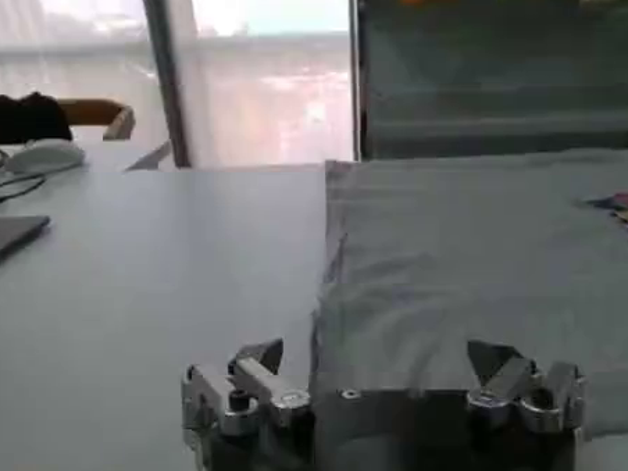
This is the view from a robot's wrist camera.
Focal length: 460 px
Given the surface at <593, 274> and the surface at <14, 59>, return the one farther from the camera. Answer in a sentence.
As for the surface at <593, 274> and the surface at <14, 59>, the farther away is the surface at <14, 59>.
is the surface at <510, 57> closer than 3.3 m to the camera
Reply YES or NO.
YES
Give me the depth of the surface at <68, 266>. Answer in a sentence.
The surface at <68, 266> lies at roughly 0.41 m from the camera.
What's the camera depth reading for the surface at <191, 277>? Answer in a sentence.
The surface at <191, 277> lies at roughly 0.37 m from the camera.
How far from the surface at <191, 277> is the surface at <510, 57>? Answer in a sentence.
From the surface at <510, 57> to the surface at <191, 277> it is 1.41 m.
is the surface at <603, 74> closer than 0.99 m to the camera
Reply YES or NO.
NO
